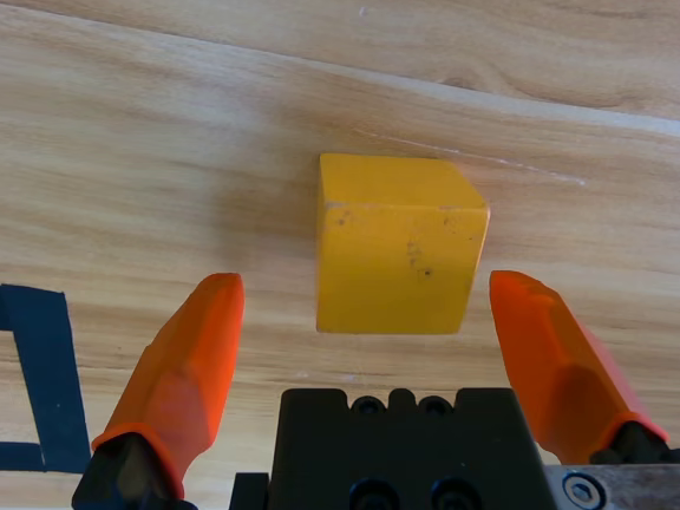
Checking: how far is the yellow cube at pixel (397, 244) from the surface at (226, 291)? 49 millimetres
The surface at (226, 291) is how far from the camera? 126 millimetres
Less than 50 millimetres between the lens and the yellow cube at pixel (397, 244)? No
